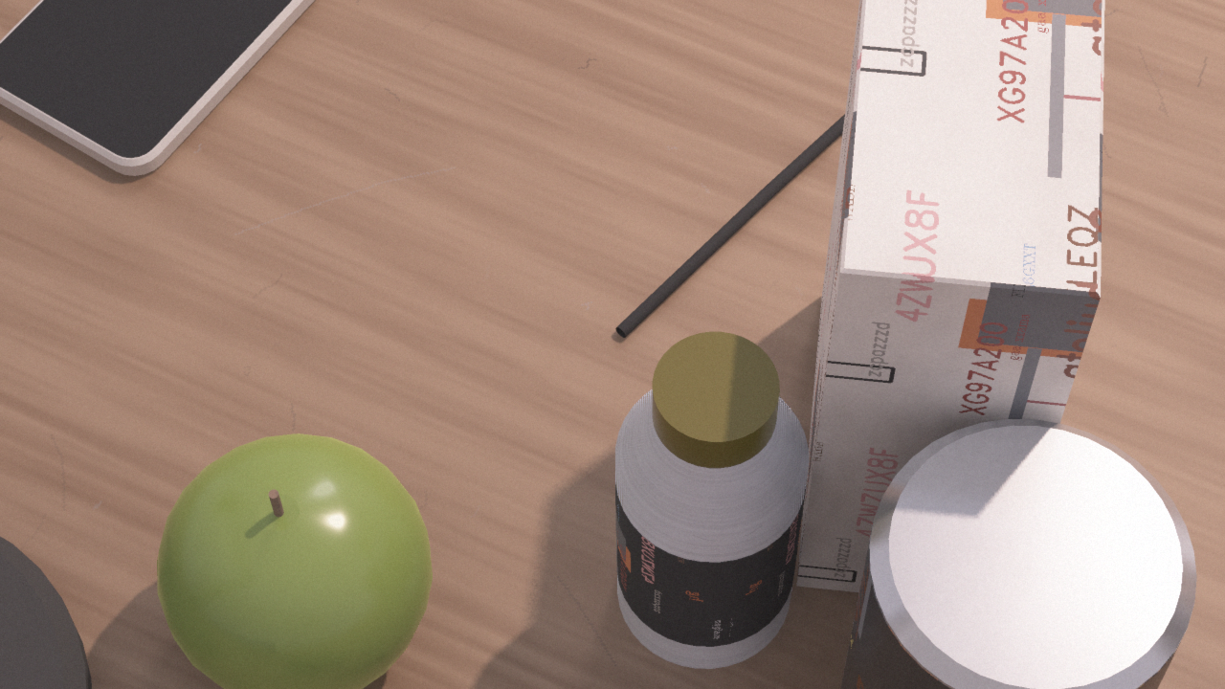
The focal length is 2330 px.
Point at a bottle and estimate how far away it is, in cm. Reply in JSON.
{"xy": [709, 503], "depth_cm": 55.7}
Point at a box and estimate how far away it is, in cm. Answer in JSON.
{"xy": [951, 245], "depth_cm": 50.7}
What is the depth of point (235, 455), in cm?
59.9
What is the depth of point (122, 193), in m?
0.71
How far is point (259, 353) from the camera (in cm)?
68.2
